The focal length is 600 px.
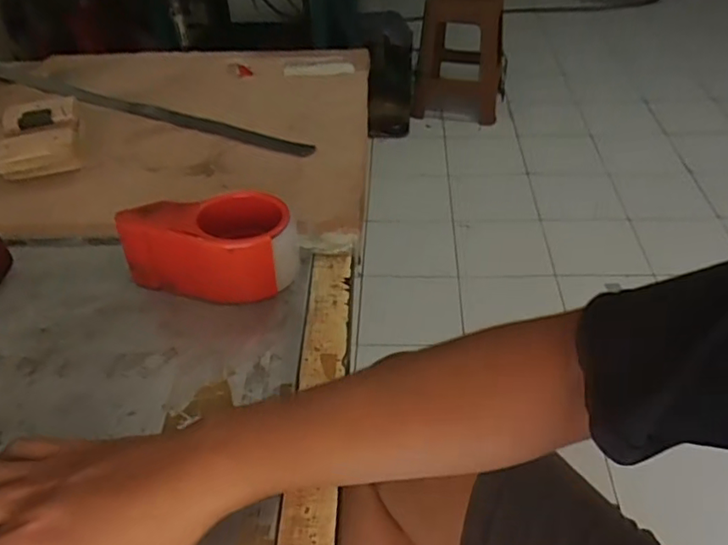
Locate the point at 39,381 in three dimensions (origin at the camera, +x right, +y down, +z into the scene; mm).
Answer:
(-240, 81, 442)

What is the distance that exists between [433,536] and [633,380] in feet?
0.969

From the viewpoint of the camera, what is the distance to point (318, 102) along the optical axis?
2.611 feet

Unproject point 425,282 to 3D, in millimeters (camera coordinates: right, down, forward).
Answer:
(203, 36, 1986)

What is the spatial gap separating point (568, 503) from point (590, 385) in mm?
240

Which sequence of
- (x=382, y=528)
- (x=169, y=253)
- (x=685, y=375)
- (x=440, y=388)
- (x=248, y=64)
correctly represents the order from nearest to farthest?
1. (x=685, y=375)
2. (x=440, y=388)
3. (x=169, y=253)
4. (x=382, y=528)
5. (x=248, y=64)

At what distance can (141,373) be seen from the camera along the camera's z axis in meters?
0.445

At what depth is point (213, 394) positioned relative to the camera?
42.4 centimetres

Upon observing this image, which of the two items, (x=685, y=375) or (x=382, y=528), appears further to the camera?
(x=382, y=528)

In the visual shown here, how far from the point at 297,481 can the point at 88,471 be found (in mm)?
108

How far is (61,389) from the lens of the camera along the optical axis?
436mm

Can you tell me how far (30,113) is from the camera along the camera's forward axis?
700mm

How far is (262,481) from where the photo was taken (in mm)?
314

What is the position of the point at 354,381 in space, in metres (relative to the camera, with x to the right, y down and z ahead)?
(-0.005, 0.067, 0.360)

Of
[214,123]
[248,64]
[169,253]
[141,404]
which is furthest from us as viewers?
[248,64]

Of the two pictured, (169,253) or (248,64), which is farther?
(248,64)

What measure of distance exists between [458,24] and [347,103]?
220.4 centimetres

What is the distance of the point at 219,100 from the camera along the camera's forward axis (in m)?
0.793

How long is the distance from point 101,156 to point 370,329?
1.419m

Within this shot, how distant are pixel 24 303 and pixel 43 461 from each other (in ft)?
0.763

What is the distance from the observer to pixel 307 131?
72.0 cm

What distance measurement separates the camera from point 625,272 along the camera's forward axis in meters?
1.807

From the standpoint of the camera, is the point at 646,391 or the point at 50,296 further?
the point at 50,296
